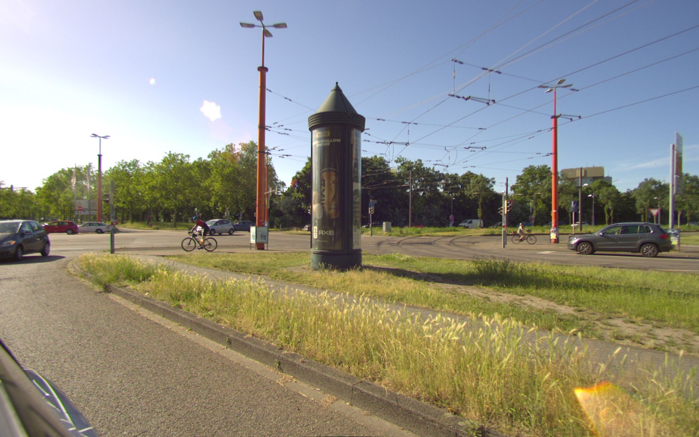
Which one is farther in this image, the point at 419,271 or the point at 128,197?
the point at 128,197

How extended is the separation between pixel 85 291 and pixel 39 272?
536 cm

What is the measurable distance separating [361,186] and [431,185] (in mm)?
68655

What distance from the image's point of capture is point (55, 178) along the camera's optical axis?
227 ft

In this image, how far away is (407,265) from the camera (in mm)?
12271

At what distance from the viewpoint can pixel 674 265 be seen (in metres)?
12.4

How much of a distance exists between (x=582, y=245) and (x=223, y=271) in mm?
18226

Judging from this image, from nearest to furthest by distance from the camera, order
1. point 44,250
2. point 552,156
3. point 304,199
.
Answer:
point 44,250 → point 552,156 → point 304,199

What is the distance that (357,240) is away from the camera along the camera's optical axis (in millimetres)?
10467

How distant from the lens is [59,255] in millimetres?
17630

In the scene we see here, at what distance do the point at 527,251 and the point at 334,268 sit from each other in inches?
619

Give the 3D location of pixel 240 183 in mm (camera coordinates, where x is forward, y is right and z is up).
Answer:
(71103, -20383, 6372)

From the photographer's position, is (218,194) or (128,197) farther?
(128,197)

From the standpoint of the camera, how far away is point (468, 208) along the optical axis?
7513cm

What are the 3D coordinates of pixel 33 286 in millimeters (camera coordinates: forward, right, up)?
(8451, -7223, -1564)

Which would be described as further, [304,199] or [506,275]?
[304,199]

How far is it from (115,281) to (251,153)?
71217 mm

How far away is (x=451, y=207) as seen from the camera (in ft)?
253

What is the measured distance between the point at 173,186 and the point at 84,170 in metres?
13.4

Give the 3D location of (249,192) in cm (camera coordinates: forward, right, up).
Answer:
(7217, -1883, 487)

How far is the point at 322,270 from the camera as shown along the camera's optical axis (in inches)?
399

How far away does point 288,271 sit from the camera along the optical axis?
10.0 metres

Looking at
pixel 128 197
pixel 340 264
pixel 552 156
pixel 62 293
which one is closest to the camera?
pixel 62 293
